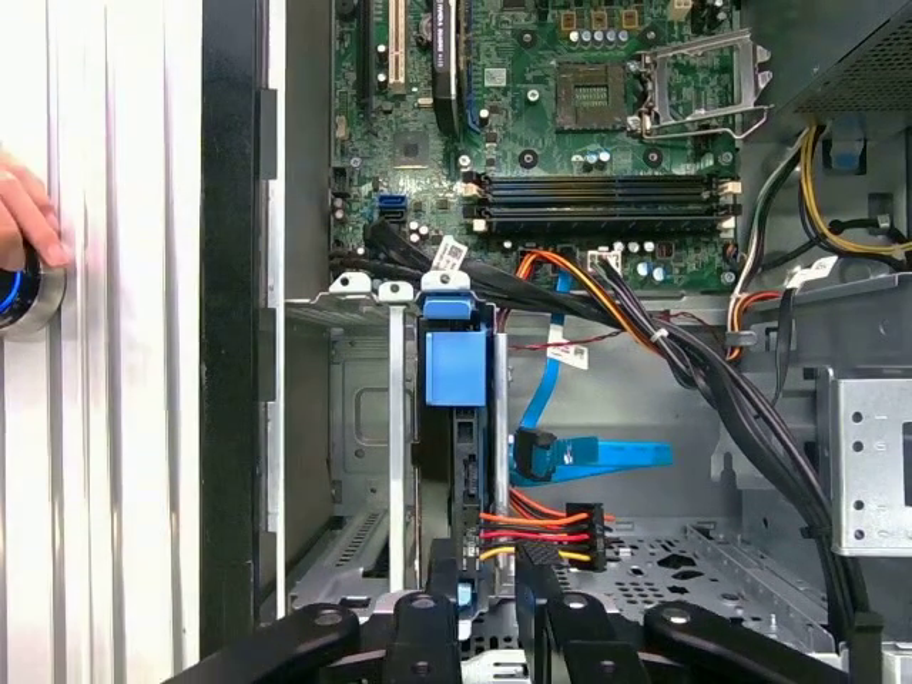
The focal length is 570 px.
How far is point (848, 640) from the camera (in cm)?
20.7
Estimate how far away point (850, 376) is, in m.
0.24
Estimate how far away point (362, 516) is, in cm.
33.8
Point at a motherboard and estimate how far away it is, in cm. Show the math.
Pixel: (489, 131)
Opposite edges: (334, 147), (737, 147)
Span in pixels = 737 − 334 = 403 px
Real span ≈ 24.7 cm
Distance from the camera = focal length × real span / span in pixels = 570 × 24.7 / 403 = 34.9 cm
